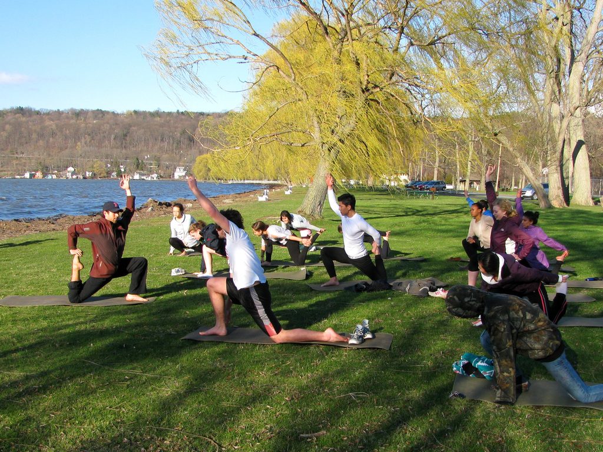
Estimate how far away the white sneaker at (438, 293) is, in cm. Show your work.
Edges: (428, 292), (446, 295)
Actual size across the line of sight ~ 30.7 cm
Size in the image = sqrt((446 - 428)**2 + (295 - 292)**2) = 18 px
Focal length ~ 500 px
Depth = focal length * actual size / size in the image = 500 * 30.7 / 18 = 852.8 cm
